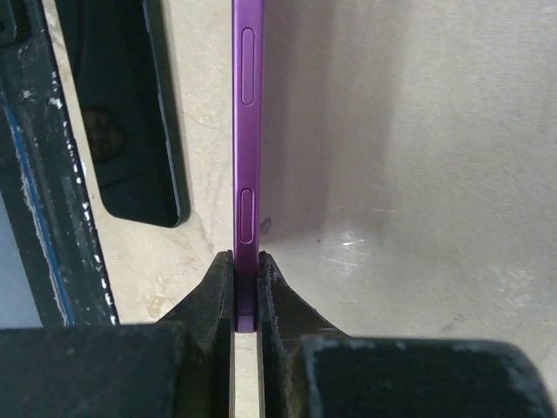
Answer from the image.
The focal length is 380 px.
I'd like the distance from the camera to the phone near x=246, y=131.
0.098 meters.

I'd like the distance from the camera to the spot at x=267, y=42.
0.155 meters.

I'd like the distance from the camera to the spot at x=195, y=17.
0.168 meters.

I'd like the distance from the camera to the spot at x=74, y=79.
0.206 meters.

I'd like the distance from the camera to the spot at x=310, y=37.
0.147 meters.

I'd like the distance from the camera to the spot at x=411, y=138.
0.141 meters.

